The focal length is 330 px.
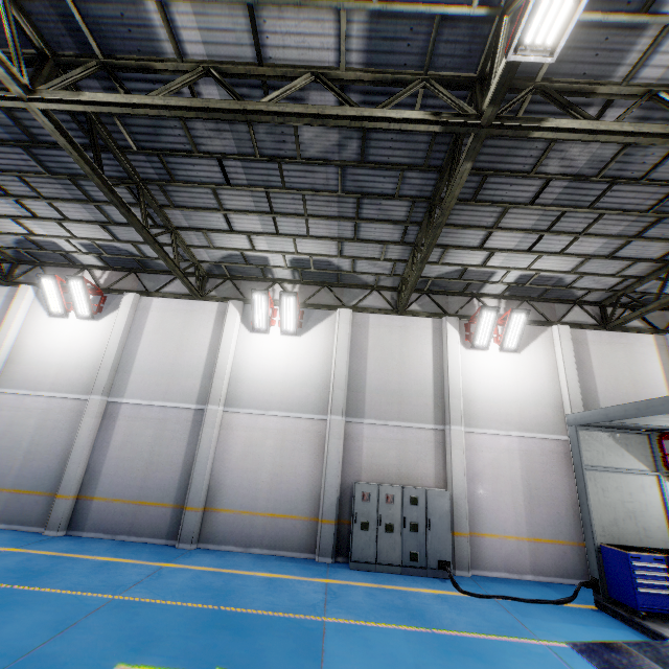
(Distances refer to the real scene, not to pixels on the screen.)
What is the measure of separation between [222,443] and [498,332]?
34.0ft

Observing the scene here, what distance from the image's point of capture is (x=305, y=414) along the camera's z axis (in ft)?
36.9

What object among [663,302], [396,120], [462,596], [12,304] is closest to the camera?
[396,120]

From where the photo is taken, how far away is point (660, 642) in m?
6.12

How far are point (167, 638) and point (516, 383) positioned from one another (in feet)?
37.3

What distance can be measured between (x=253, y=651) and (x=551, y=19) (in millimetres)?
9211

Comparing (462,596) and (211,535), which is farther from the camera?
(211,535)

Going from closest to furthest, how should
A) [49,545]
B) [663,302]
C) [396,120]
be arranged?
[396,120]
[49,545]
[663,302]

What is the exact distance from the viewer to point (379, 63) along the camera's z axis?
570 cm

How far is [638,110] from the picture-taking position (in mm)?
6066

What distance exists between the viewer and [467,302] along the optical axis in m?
12.7

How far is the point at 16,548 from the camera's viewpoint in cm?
855

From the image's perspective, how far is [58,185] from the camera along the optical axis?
30.1 ft

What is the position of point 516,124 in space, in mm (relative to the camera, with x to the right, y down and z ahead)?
(2891, -3321, 5301)

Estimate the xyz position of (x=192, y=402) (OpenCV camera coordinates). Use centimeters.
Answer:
(-482, 233, 1138)

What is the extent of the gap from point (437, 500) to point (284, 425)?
203 inches

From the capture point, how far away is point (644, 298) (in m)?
12.2

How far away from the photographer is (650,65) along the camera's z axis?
5.40 m

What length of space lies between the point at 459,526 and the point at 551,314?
8.25m

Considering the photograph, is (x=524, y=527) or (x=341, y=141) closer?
(x=341, y=141)

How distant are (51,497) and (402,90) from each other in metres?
14.3

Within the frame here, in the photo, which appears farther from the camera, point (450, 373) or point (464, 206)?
point (450, 373)

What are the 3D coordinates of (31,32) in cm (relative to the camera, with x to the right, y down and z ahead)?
(-502, -500, 555)
